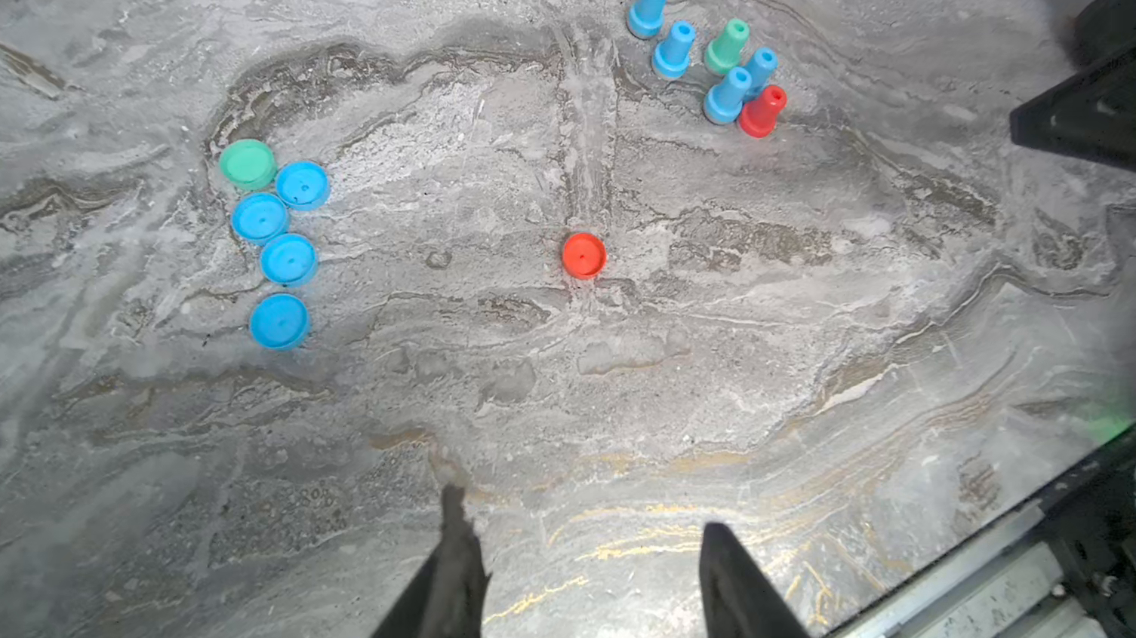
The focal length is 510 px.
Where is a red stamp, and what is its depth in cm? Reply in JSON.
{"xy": [764, 111], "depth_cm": 34.6}
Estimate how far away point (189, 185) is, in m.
0.27
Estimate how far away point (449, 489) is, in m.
0.25
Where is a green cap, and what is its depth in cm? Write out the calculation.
Location: (247, 163)
Opposite edges: (234, 143), (264, 188)
Size in pixels = sqrt((264 - 234)^2 + (188 - 143)^2) = 54 px
True size ≈ 2.9 cm
Distance = focal length * true size / size in pixels = 510 * 2.9 / 54 = 27.4 cm
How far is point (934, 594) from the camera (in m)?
0.28
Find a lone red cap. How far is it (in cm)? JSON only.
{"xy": [585, 255], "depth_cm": 30.8}
